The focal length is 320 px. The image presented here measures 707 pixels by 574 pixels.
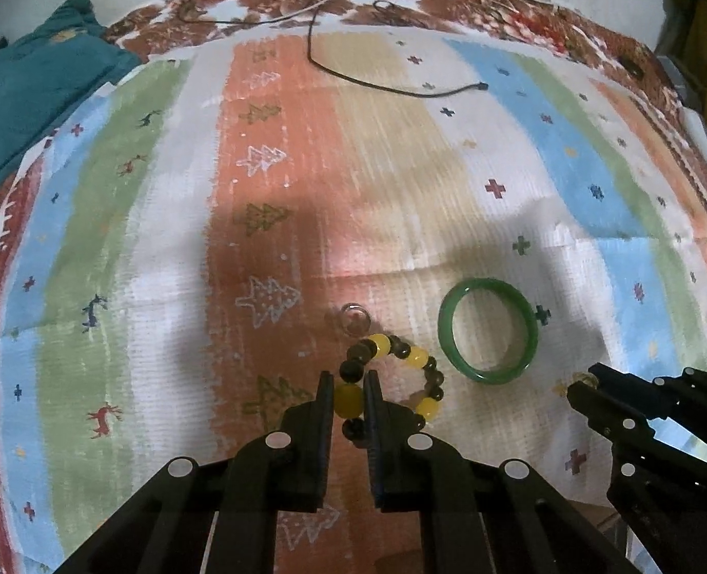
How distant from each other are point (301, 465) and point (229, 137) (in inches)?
11.03

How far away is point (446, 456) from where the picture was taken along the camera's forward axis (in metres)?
0.070

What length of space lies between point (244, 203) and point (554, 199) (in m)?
0.271

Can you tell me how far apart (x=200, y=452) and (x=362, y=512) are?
0.101 meters

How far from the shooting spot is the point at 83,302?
18.4 centimetres

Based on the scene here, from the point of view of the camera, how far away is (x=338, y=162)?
246 millimetres

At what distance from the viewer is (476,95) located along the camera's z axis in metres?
0.304

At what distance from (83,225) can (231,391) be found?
0.749 ft

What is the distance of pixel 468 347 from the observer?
192 millimetres

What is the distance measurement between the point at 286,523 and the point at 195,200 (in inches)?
9.36

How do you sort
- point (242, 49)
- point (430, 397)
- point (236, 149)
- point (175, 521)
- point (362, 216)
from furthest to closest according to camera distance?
1. point (242, 49)
2. point (236, 149)
3. point (362, 216)
4. point (430, 397)
5. point (175, 521)

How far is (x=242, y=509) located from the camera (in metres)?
0.051

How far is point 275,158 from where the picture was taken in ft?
0.805

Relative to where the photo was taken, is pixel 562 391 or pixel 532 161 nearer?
pixel 562 391

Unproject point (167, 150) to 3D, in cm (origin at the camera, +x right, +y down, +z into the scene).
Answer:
(-18.1, -13.7, 24.9)

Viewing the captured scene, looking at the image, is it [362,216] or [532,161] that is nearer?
[362,216]

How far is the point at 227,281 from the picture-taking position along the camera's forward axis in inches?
7.80

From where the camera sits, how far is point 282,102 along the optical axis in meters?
0.276

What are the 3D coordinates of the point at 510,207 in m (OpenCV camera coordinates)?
(0.130, -0.067, 0.235)

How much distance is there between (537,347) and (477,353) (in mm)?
50

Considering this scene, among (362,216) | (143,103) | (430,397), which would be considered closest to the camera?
(430,397)

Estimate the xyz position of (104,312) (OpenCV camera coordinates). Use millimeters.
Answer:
(-185, 16, 181)

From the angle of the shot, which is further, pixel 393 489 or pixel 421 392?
pixel 421 392
